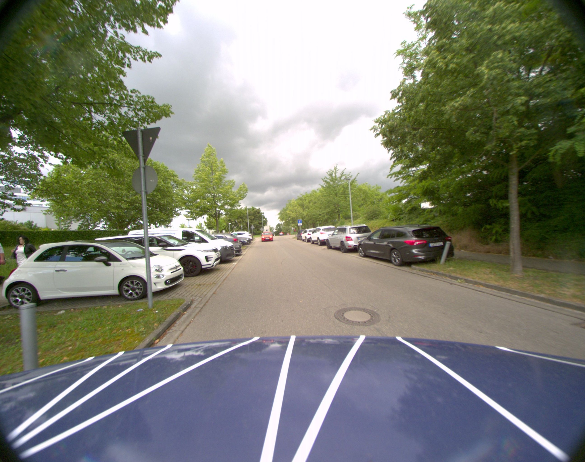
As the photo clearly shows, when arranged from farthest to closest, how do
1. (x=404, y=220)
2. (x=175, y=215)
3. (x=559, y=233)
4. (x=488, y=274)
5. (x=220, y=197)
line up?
(x=175, y=215), (x=220, y=197), (x=404, y=220), (x=559, y=233), (x=488, y=274)

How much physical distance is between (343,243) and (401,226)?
18.7 ft

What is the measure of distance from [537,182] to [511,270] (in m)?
5.06

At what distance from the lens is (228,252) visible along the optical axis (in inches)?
401

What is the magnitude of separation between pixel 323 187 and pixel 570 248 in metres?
24.6

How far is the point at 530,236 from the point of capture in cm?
689

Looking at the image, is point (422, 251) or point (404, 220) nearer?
point (422, 251)

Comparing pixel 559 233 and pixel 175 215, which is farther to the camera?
pixel 175 215

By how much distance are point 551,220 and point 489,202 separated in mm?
2269

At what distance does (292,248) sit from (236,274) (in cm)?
967

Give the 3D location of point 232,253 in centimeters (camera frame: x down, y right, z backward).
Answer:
(104, -315, -1054)

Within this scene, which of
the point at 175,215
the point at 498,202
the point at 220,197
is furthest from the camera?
the point at 175,215

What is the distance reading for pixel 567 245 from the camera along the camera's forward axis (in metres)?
6.05

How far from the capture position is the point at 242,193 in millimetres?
18369

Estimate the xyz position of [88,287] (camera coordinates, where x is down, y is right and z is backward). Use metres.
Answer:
(1.24, -4.71, -4.73)

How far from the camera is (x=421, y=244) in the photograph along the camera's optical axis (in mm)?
6758

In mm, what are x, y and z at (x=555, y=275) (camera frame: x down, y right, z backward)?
(1056, 6586, -5167)

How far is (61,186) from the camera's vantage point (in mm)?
16447

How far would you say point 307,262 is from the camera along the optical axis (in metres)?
10.4

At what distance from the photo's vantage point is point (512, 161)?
4712mm

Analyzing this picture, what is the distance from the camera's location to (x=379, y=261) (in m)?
9.45

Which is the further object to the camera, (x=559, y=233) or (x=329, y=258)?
(x=329, y=258)

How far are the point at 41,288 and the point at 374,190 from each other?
77071 millimetres
